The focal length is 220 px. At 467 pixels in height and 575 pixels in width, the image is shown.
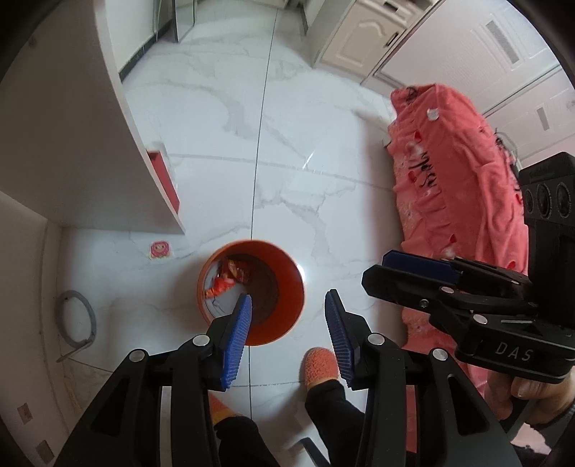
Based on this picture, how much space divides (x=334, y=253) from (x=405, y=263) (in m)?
0.641

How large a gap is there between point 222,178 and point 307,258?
399 millimetres

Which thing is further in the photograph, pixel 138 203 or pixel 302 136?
pixel 302 136

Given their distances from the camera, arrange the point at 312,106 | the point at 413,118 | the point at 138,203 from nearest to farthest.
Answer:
the point at 138,203 < the point at 413,118 < the point at 312,106

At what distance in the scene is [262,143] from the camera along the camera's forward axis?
0.779 m

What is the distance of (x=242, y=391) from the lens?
1.946ft

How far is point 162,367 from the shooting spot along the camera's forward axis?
0.216 feet

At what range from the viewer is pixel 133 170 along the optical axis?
0.254 m

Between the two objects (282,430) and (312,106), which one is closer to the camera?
(282,430)

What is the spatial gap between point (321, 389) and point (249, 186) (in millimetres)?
698

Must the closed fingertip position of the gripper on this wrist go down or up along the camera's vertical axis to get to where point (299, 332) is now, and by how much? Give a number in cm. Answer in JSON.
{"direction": "down", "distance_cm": 24.6}

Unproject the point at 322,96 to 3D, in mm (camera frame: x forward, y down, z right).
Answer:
(934, -769, 186)

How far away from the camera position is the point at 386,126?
1037 millimetres

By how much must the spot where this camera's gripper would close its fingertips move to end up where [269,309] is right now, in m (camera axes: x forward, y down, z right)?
(0.506, 0.151, -0.049)

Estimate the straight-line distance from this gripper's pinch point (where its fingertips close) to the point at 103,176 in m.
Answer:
0.354

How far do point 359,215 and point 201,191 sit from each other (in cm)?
59.7

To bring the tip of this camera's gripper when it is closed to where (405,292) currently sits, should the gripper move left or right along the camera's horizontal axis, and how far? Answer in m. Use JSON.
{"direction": "right", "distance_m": 0.059}

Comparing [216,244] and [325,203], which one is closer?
[216,244]

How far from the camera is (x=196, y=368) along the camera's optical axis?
6.6 cm

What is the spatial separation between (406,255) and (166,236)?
2.186ft

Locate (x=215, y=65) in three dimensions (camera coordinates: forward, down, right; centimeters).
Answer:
(80.1, -92.1, -35.9)

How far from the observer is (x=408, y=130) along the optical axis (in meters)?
0.729

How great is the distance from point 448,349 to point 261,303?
2.057ft

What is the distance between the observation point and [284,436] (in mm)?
588

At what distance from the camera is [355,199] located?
851 mm

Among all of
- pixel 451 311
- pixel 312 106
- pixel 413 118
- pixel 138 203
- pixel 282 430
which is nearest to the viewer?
pixel 451 311

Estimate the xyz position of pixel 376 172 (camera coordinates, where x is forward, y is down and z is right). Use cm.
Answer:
(92.2, -34.1, 42.1)
